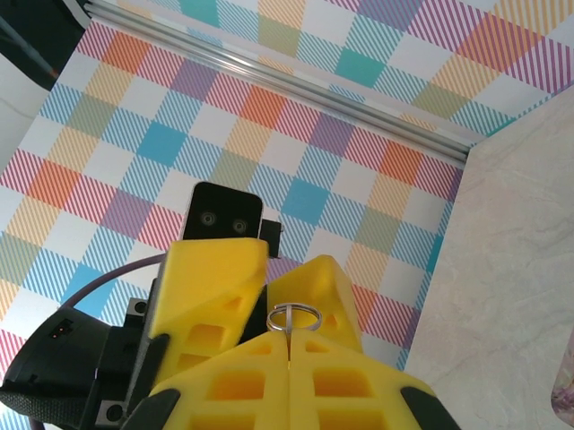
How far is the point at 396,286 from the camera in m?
0.769

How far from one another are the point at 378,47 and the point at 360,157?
25.0cm

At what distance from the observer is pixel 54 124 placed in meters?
0.794

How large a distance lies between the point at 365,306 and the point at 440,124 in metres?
0.433

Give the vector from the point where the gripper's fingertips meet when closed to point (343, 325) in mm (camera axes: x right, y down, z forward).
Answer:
(18, 0, 19)

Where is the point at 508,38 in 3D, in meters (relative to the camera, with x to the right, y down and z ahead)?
(0.334, -0.263, 0.518)

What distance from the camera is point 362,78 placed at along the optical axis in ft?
2.407

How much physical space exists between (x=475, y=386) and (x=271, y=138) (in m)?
0.608

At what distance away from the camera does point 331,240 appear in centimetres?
77.8

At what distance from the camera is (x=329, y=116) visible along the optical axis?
2.745 feet

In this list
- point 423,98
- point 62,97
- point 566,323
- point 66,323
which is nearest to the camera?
point 66,323

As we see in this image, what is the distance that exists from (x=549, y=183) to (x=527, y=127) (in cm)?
15.3

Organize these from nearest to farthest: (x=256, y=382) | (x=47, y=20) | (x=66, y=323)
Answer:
(x=256, y=382), (x=66, y=323), (x=47, y=20)

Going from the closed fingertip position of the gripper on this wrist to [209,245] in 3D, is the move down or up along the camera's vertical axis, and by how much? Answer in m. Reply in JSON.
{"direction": "up", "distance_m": 0.026}

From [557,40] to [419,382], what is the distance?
2.039 feet

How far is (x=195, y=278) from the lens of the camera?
104mm

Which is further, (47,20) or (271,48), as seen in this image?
(47,20)

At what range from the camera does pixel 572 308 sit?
37.5 cm

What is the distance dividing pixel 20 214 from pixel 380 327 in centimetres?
81.1

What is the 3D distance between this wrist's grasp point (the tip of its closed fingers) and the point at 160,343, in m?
0.037

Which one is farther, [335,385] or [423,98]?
[423,98]

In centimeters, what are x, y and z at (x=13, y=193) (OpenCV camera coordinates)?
(-58.5, -5.1, 76.0)

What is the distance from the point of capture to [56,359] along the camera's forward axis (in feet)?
0.631

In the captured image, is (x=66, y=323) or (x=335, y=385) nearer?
(x=335, y=385)

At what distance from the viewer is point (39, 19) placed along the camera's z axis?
1413 mm

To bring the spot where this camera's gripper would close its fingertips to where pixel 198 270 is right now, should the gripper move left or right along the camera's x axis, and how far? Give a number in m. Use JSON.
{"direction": "left", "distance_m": 0.027}

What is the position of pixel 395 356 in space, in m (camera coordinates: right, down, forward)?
(0.239, 0.297, 0.740)
